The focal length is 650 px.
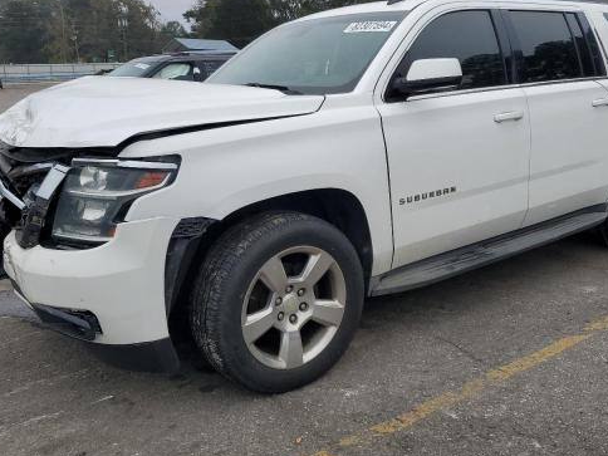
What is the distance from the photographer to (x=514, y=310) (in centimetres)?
404

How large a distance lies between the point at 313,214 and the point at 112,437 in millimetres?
1382

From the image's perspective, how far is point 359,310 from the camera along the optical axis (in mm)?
3295

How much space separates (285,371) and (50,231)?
120 cm

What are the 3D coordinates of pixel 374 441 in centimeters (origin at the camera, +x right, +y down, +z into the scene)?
(29, 88, 272)

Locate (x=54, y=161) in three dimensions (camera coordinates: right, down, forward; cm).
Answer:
(-106, -28, 284)

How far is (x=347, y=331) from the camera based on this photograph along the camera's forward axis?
327 cm

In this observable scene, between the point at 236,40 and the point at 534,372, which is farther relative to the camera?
the point at 236,40

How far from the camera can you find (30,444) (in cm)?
287

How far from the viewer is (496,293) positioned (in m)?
4.35

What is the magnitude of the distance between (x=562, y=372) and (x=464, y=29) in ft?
6.57

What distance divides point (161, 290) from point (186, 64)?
8625 mm

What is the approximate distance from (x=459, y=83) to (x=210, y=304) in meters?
1.82

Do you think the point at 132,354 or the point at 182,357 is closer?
the point at 132,354

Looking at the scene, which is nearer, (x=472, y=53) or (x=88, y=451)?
(x=88, y=451)

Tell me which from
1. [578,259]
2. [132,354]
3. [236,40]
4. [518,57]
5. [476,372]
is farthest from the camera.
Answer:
[236,40]

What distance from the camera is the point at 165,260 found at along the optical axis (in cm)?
270

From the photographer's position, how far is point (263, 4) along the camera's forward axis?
75022mm

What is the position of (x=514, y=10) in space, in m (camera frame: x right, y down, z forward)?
(1.34, -1.38, 4.07)

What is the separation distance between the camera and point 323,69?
362 cm

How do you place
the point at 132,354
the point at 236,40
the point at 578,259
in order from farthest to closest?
the point at 236,40
the point at 578,259
the point at 132,354

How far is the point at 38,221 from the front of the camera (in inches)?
108

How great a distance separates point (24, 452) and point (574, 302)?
3220 mm
